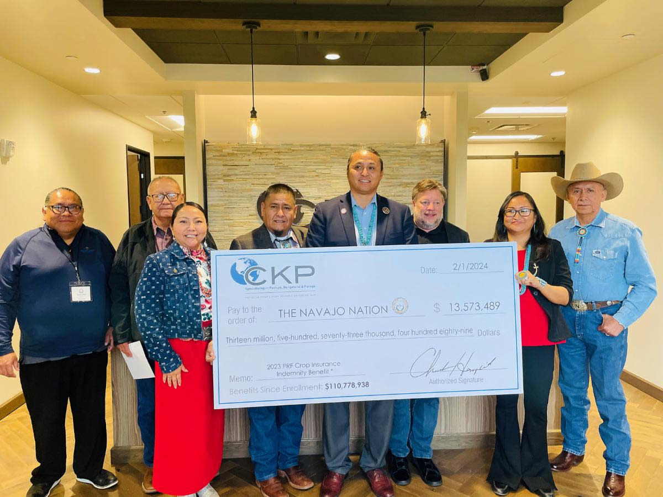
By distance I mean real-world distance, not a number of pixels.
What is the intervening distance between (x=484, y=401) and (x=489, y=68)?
11.2 ft

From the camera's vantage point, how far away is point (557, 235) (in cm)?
251

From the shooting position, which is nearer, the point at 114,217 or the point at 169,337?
the point at 169,337

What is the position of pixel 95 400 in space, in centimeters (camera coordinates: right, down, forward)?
(-124, 80, 236)

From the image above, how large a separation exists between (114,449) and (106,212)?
4018mm

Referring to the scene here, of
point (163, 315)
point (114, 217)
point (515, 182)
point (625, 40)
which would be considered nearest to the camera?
point (163, 315)

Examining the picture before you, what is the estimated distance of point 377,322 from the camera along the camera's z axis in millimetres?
2098

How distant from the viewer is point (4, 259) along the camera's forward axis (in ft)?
7.05

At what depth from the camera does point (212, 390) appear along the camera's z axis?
2.08 metres

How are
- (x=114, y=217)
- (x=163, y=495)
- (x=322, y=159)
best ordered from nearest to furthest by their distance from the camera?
(x=163, y=495) < (x=322, y=159) < (x=114, y=217)

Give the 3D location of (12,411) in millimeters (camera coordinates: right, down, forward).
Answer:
(-2518, 1291, 3531)

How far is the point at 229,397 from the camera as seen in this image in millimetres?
2039

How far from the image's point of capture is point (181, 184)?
32.4ft

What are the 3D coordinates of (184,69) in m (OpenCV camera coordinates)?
(-1.48, -1.81, 4.52)

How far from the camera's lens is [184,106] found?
4961 mm

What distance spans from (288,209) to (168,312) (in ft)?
2.60

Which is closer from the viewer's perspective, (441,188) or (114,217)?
(441,188)

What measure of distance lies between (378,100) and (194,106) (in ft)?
7.50

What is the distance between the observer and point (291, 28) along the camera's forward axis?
3.41m

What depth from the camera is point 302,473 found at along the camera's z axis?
2.42m

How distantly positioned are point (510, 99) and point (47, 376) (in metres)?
5.55

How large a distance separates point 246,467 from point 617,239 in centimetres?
239
